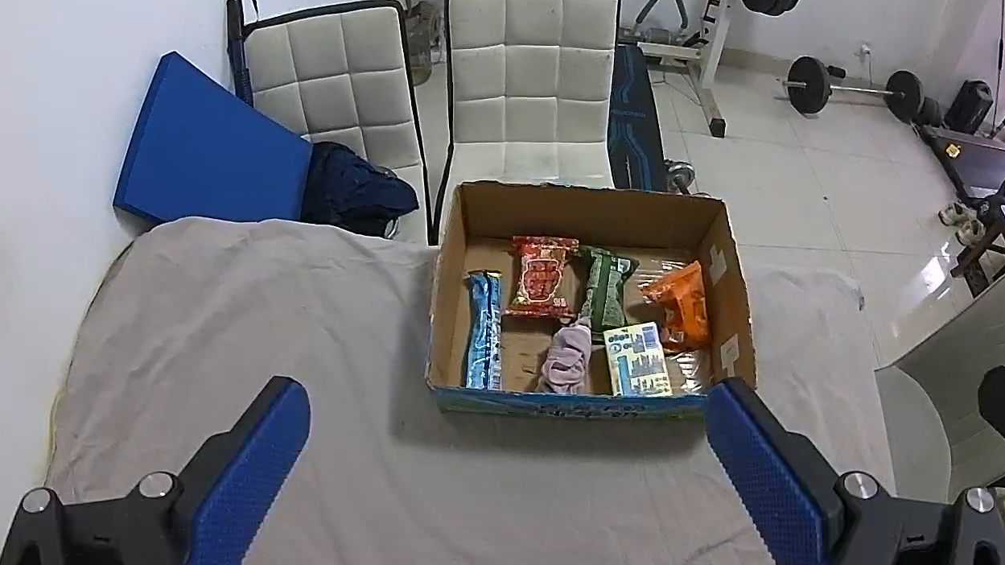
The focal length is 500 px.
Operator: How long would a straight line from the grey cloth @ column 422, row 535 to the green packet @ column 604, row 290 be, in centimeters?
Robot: Somewhere around 35.2 centimeters.
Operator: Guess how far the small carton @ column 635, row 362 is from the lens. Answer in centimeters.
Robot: Around 51.8 centimeters.
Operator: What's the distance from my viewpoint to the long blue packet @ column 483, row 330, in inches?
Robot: Looks like 22.7 inches.
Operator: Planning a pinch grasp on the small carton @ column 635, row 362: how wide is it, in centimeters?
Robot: Approximately 6.4 centimeters.
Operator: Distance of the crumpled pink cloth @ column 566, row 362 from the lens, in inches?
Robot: 20.4 inches.
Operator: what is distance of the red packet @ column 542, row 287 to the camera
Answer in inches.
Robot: 23.6 inches or so.
